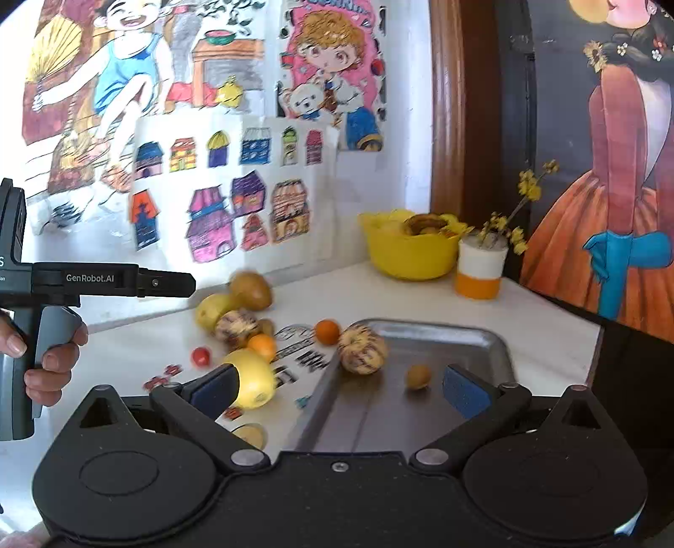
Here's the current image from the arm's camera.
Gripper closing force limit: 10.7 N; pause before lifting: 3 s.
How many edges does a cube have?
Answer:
A cube has twelve edges.
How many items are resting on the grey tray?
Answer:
There are two items on the grey tray.
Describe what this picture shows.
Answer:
A gripper is held over a white table with fruit-like items, a grey tray and a potted plant, with colourful drawings on the wall and a large painting of a figure on the right.
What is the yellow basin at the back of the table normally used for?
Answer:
It is normally used for holding or washing things.
How far from the camera would you say the orange-and-white cup @ (480,270) is? A rough figure will do.
Answer:
Approximately 44 centimeters
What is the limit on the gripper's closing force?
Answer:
The closing force limit is 10.7 N.
